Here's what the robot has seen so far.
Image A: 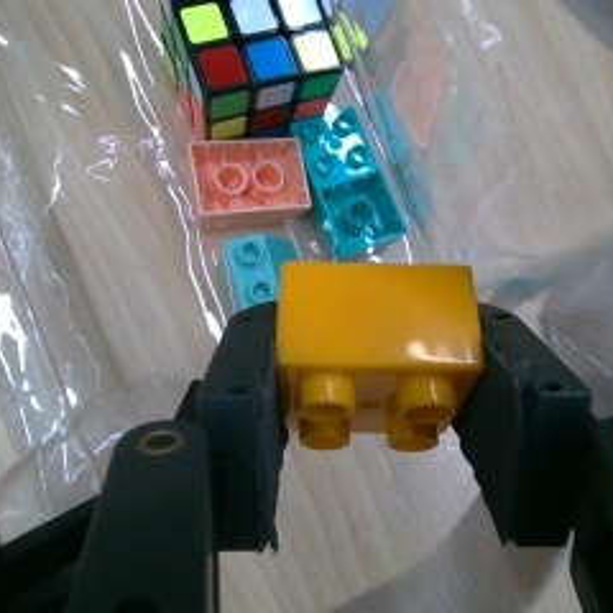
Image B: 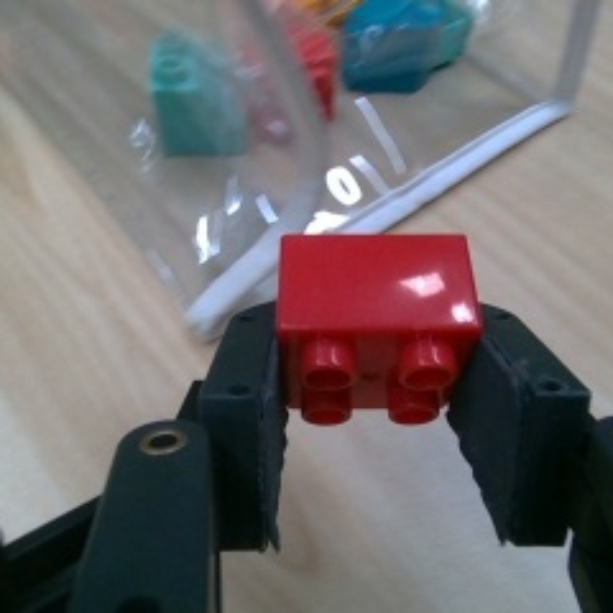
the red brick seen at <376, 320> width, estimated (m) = 0.030
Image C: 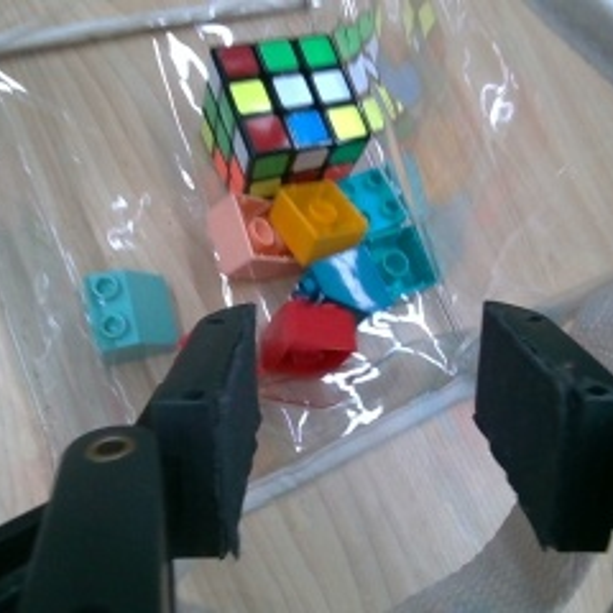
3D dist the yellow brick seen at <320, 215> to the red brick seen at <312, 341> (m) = 0.057
